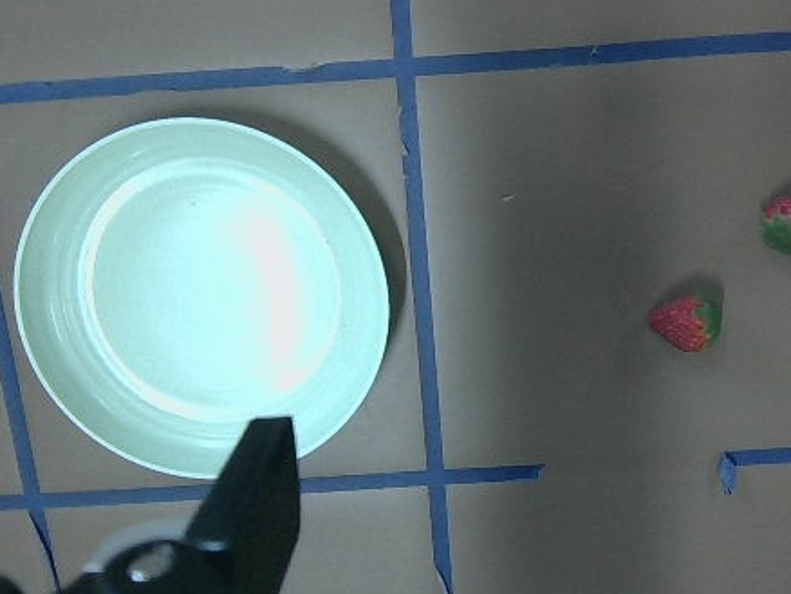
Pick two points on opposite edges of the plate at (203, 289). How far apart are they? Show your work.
True span ≈ 19.5 cm
Edge pixels: (22, 336), (376, 253)
Apparent span = √((376 - 22)² + (336 - 253)²) = 364 px
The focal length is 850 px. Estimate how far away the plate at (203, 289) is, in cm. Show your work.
Depth = focal length · true span / apparent span = 850 · 19.5 / 364 = 45.5 cm
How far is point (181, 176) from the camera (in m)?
0.449
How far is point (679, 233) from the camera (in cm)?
46.4
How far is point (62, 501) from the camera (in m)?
0.499
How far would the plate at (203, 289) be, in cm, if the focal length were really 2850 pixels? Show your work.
Depth = focal length · true span / apparent span = 2850 · 19.5 / 364 = 152.7 cm
